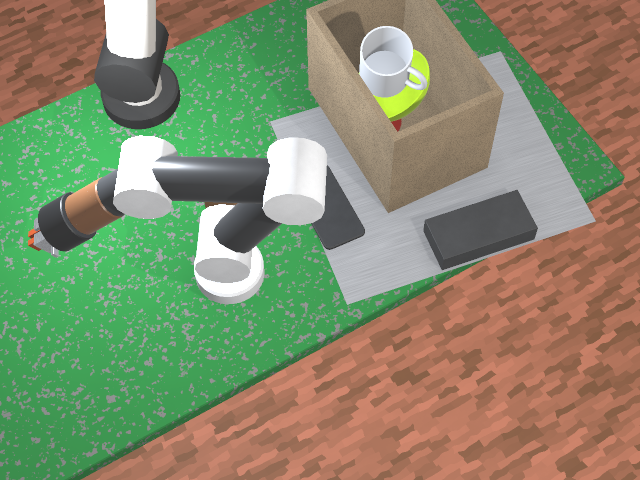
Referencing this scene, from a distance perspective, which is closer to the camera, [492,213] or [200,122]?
[492,213]

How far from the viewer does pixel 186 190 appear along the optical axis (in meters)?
1.705

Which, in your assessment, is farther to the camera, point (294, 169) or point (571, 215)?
point (571, 215)

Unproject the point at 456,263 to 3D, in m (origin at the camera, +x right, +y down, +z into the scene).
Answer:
(0.228, 0.039, 1.933)

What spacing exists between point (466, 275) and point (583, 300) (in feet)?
0.901

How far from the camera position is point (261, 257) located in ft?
6.282

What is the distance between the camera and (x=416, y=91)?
197.7 cm

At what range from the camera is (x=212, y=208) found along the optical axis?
1.834 metres

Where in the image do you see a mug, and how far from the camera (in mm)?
(388, 59), 1963 mm

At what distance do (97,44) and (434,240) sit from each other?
4.817ft

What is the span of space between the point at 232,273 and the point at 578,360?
3.544 feet

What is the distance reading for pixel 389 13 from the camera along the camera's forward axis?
2030 mm

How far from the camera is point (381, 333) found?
8.665 ft

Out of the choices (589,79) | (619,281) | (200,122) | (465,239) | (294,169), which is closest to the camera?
(294,169)

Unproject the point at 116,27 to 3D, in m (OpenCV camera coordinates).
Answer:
(-0.331, -0.345, 1.881)

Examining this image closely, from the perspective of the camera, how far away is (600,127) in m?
2.913

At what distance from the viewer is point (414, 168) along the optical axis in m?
1.904

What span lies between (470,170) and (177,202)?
0.512 metres
